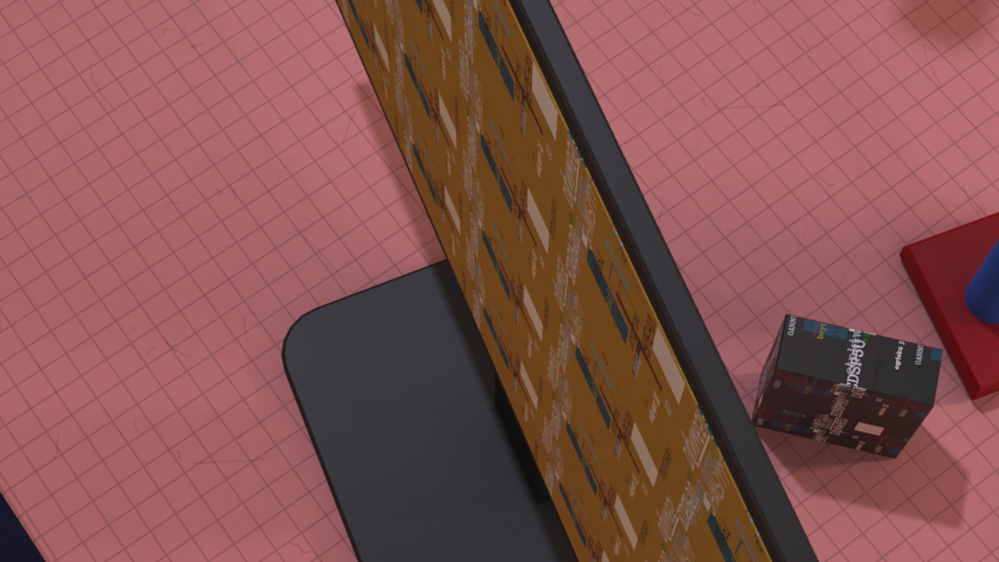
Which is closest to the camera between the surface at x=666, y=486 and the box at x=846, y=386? That's the surface at x=666, y=486.
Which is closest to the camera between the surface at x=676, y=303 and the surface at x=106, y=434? That's the surface at x=676, y=303.
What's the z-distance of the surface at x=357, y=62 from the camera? Its depth is about 0.988 m.
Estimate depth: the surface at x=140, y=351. 0.927 m, roughly.
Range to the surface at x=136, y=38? Roughly 0.993 m from the viewpoint.
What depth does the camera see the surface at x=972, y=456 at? About 0.908 m from the camera.
